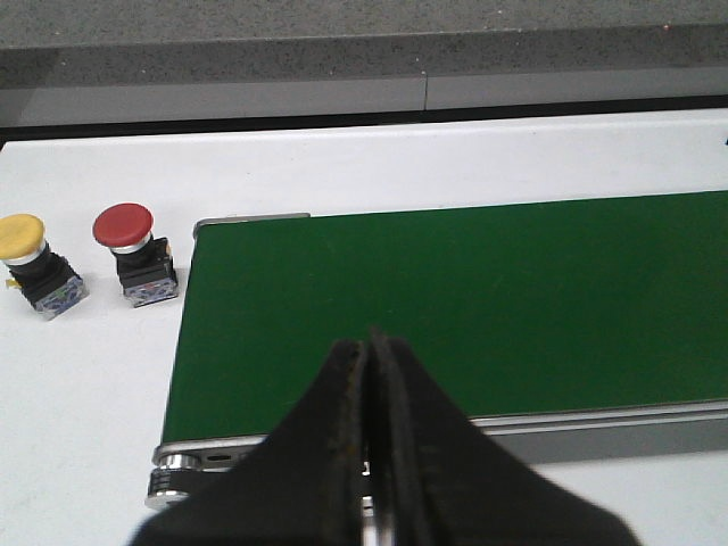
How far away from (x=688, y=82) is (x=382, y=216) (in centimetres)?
36.8

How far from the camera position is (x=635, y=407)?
11.38 inches

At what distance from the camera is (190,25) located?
19.33 inches

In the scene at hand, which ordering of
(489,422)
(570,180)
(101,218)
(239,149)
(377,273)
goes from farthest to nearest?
(239,149) → (570,180) → (101,218) → (377,273) → (489,422)

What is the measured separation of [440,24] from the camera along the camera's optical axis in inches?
19.20

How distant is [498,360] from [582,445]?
7.1 cm

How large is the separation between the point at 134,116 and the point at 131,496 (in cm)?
35.7

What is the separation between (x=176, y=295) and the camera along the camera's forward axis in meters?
0.424

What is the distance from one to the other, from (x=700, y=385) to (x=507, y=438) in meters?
0.104

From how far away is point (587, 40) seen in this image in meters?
0.487

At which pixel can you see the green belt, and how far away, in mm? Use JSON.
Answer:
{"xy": [455, 307], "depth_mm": 331}

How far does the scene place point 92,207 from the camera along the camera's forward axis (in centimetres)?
48.6

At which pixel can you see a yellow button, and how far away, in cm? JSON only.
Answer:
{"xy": [23, 236], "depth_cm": 36.8}

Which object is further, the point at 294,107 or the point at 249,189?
the point at 294,107

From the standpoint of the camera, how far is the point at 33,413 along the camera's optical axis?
1.197 ft

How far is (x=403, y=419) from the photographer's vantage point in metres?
0.083

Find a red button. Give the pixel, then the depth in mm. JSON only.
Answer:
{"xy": [123, 226], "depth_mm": 372}

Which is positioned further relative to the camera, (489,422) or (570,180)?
(570,180)

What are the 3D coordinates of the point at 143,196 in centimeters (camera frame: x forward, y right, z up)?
(49.4, -19.5, 4.5)

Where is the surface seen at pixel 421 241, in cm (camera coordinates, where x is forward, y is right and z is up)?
(36.5, 3.7, 0.4)
